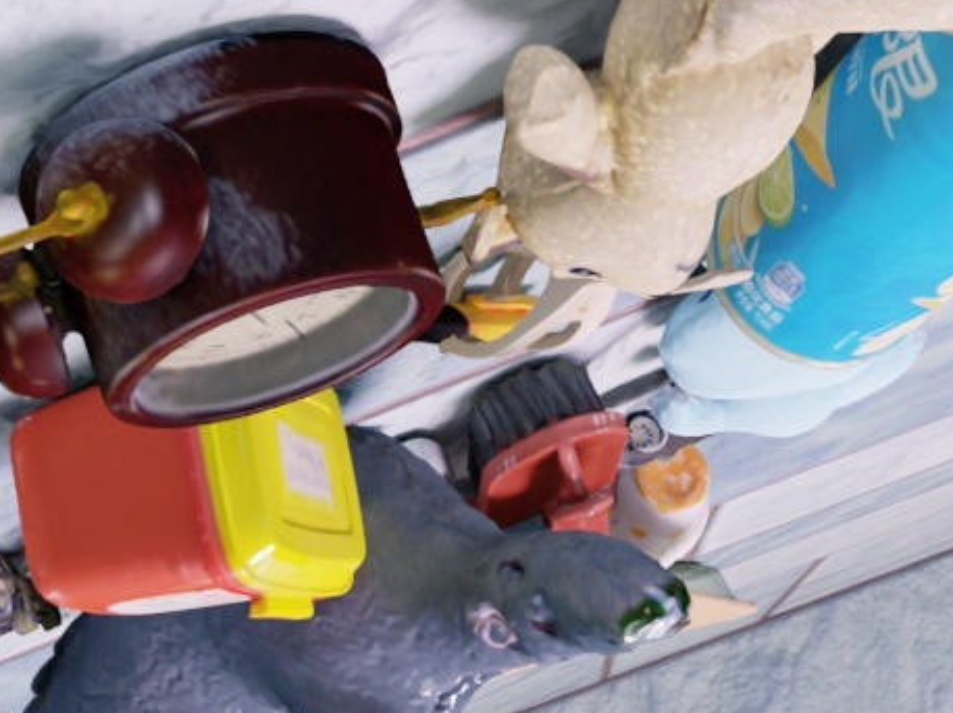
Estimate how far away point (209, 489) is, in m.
0.52
